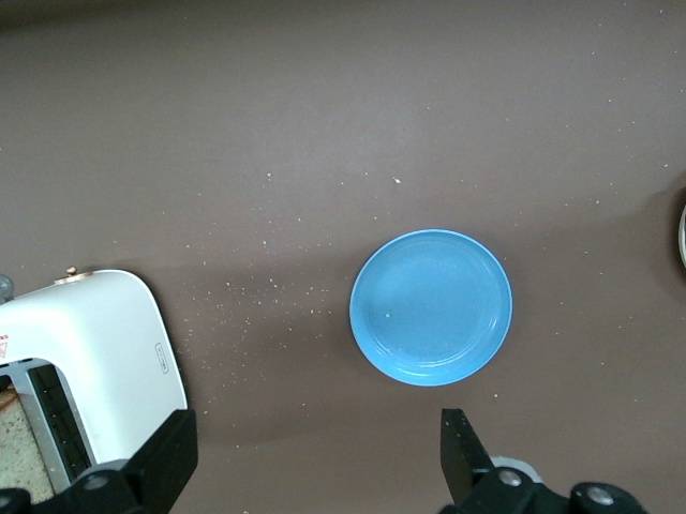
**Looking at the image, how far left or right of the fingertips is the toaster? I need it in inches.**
8.9 to the left

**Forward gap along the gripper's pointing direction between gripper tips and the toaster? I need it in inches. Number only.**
8.1

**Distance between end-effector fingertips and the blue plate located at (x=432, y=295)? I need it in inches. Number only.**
14.8

